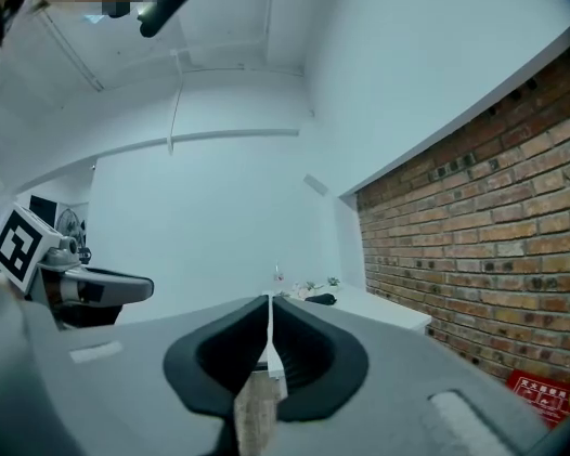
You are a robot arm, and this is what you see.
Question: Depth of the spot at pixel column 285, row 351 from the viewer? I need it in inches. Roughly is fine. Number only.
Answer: 3

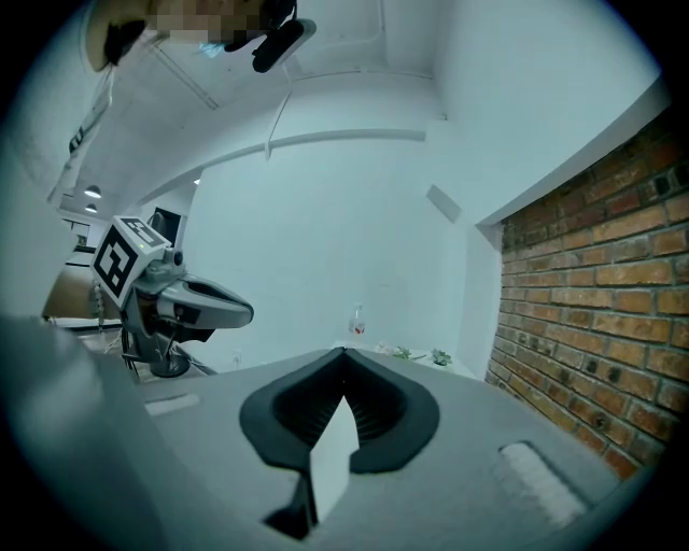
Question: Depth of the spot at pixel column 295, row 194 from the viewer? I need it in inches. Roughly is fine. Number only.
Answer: 40

